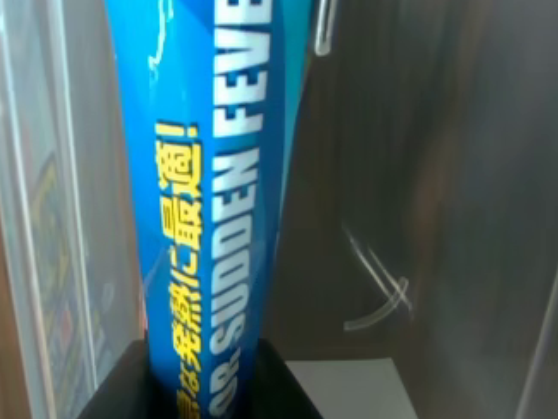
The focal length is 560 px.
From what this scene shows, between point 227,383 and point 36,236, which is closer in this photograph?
point 227,383

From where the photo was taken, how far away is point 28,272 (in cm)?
20.8

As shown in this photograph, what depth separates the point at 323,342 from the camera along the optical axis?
9.45 inches

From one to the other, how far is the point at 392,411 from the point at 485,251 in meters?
0.082

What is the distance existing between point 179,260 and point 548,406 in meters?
0.252

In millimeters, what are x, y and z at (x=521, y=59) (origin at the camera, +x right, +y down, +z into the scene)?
(82, -52, 200)

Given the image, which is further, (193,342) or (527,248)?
(527,248)

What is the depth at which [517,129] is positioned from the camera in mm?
211

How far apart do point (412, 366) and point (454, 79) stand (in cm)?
12.3

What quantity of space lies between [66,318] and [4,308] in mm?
25

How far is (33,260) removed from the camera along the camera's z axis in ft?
0.677

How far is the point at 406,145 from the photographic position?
0.682 ft

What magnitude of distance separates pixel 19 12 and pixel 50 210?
0.235ft

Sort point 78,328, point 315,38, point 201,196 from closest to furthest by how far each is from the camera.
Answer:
1. point 201,196
2. point 315,38
3. point 78,328

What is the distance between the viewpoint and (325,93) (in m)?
0.195

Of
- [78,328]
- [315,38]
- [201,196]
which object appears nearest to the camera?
[201,196]

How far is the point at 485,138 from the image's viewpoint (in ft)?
0.692

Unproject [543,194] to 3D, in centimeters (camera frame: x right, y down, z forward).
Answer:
(9.8, -0.6, 22.4)

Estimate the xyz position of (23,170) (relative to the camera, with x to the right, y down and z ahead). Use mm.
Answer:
(-93, -14, 191)

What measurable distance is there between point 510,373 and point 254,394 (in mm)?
215

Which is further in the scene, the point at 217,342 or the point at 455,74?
the point at 455,74

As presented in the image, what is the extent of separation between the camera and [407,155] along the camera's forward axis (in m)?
0.210

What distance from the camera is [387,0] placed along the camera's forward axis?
185 mm
